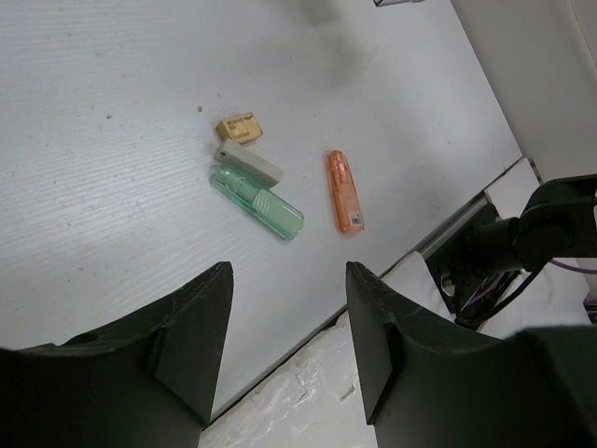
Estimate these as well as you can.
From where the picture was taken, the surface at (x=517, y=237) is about 39.4 centimeters away.
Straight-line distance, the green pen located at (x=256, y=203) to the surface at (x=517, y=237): 29.0 centimeters.
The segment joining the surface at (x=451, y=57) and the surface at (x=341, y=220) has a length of 41.5 centimeters.
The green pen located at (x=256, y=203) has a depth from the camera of 29.4 centimeters.
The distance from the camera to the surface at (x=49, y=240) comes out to 21.7 centimeters.
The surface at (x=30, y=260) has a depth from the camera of 20.9 centimeters.
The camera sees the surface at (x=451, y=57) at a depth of 58.8 centimeters.
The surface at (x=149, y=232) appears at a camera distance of 25.2 centimeters.
